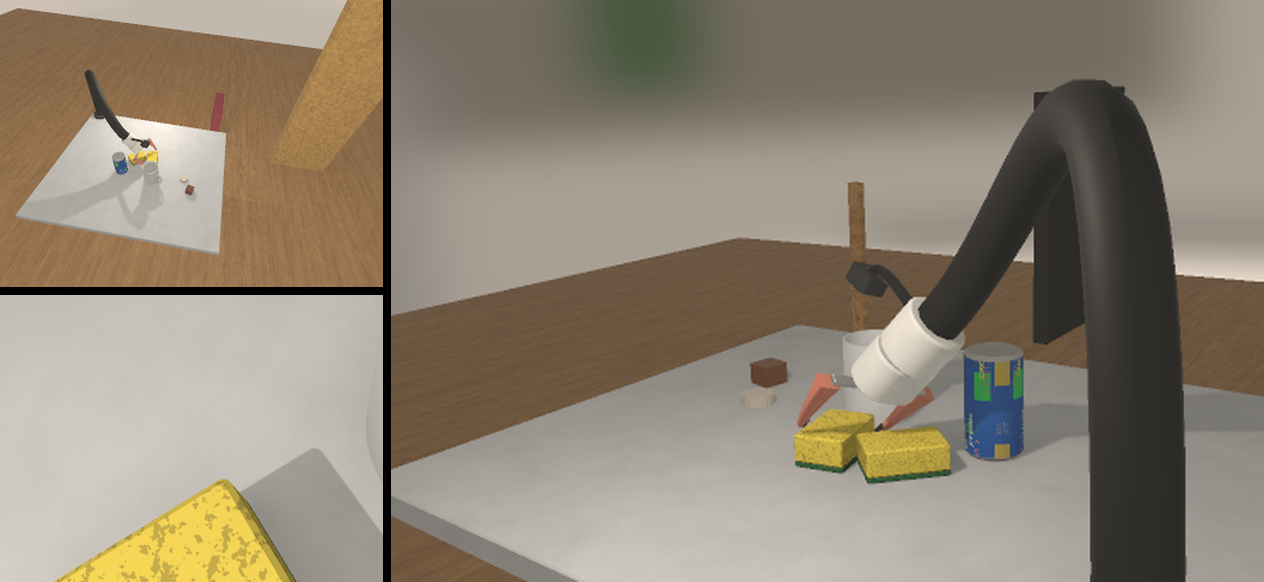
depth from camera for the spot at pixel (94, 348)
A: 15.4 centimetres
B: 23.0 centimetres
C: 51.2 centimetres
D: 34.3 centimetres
B
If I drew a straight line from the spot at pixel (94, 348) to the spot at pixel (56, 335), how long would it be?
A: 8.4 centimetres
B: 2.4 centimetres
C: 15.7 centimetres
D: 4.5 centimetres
B
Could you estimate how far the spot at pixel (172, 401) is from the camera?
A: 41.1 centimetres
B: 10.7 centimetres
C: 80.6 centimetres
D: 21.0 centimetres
D
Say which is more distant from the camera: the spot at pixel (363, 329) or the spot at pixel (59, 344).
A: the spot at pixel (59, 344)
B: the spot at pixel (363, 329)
A
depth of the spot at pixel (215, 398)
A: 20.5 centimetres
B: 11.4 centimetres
A
